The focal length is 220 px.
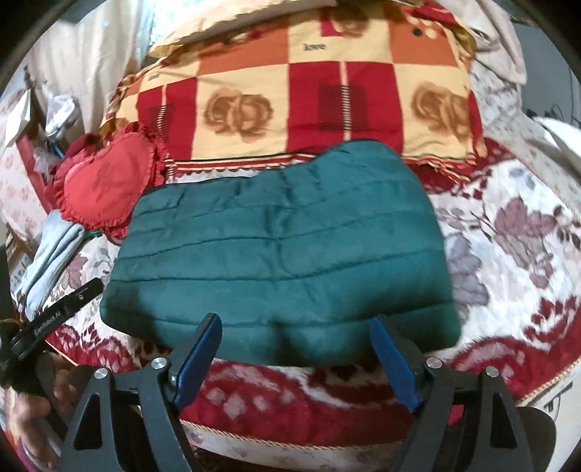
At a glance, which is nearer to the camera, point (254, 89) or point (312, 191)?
point (312, 191)

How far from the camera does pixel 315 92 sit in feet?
1.40

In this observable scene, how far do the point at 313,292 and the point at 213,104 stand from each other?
572mm

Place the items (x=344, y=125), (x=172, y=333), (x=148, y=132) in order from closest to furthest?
(x=172, y=333) < (x=344, y=125) < (x=148, y=132)

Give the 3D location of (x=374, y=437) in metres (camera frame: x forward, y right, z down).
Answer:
(0.147, 0.076, 0.169)

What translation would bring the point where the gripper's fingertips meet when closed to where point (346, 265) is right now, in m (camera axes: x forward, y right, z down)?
(0.054, 0.043, -0.028)

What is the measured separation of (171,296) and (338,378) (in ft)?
0.62

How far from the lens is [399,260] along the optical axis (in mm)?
167

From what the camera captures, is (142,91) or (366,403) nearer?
(366,403)

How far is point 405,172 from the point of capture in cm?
22.1

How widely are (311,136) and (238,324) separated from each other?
1.447 feet

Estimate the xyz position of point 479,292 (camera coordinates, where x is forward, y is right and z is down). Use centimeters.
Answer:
(19.6, 22.3, 4.3)

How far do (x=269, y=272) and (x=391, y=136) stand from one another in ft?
1.44

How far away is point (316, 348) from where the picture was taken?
16.9 cm

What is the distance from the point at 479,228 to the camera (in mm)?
272

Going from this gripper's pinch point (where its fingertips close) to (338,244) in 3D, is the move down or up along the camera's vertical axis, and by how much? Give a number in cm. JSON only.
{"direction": "up", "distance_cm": 4.7}

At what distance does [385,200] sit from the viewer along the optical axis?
200mm

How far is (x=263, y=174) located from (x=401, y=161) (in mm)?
184

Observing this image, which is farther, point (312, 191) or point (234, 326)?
point (312, 191)

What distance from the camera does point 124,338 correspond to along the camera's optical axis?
274 millimetres

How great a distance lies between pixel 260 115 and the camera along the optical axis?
18.41 inches

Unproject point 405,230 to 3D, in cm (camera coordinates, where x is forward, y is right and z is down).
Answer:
(17.7, 9.8, -2.2)

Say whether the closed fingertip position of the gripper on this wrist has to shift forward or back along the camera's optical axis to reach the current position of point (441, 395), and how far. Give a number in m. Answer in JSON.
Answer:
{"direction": "back", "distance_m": 0.080}

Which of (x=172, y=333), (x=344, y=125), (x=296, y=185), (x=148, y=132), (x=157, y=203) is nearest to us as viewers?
(x=172, y=333)

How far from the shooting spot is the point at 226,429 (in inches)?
7.32

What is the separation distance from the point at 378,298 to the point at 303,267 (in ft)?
0.23

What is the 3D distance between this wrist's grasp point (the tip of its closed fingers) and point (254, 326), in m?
0.07
